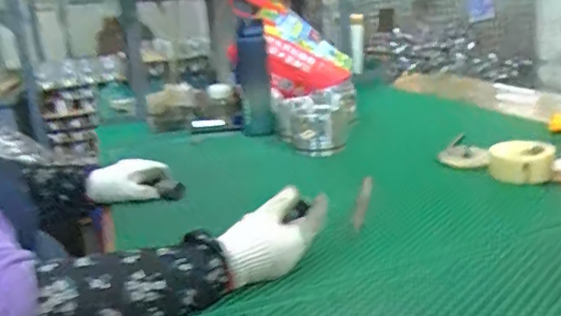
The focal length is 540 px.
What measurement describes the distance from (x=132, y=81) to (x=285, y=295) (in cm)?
159.7

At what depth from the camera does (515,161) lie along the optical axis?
853 millimetres

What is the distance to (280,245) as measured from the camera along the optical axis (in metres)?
0.61

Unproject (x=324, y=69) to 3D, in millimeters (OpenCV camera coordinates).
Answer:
(118, -235, 1433)

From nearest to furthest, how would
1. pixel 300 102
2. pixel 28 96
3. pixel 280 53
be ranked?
pixel 300 102, pixel 280 53, pixel 28 96

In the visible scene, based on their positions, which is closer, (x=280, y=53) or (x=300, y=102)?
(x=300, y=102)

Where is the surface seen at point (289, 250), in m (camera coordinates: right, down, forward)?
(0.010, 0.106, 0.618)

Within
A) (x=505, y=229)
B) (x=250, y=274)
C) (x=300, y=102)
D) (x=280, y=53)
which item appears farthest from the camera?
(x=280, y=53)

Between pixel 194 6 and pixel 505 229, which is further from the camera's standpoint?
pixel 194 6

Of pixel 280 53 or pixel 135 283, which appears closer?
pixel 135 283

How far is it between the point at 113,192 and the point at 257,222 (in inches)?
14.44

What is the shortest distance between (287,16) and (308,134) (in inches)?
19.62

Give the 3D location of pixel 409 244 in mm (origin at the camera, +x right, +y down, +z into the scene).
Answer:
(165, 111, 692)

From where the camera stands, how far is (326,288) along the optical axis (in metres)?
0.61

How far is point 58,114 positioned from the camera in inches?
79.75

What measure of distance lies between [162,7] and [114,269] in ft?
3.81

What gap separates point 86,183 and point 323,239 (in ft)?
1.38

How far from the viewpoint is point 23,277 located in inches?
20.14

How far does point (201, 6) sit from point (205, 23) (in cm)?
16.4

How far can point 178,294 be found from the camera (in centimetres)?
54.8

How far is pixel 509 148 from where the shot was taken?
87.4 cm

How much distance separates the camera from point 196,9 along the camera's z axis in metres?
1.70

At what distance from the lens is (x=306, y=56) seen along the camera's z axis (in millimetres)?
1380
